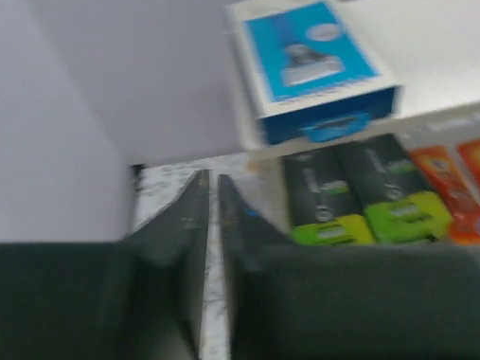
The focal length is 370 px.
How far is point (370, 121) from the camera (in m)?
0.31
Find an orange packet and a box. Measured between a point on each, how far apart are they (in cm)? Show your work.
Orange packet: at (471, 227), depth ≈ 48.6 cm
Box: at (404, 210), depth ≈ 49.7 cm
Offset in the image plane ≈ 8.7 cm
Depth offset = 49.7 − 48.6 = 1.1 cm
Total distance = √(offset in the image plane² + depth offset²) = √(8.7² + 1.1²) = 8.8 cm
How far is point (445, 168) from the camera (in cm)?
55.3
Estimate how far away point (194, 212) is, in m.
0.10
